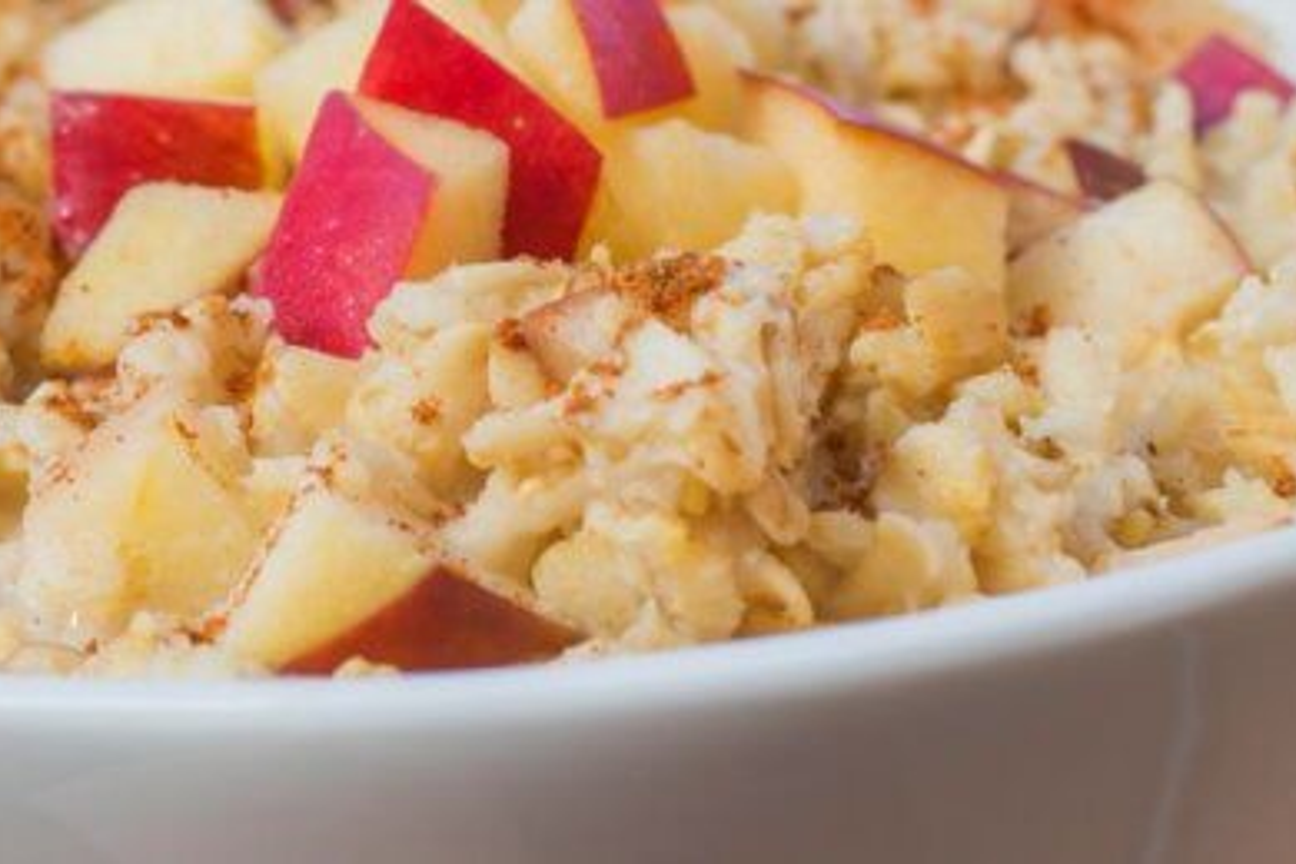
How far does the apple chunk with red peel at (373, 599) sit from the pale apple flesh cube at (885, 181)?
63 mm

How long is the apple chunk with red peel at (373, 599) please?
16 mm

Compare the apple chunk with red peel at (373, 599) with the pale apple flesh cube at (885, 181): which one is closer to the camera?
the apple chunk with red peel

The pale apple flesh cube at (885, 181) — how long is it?
18 mm

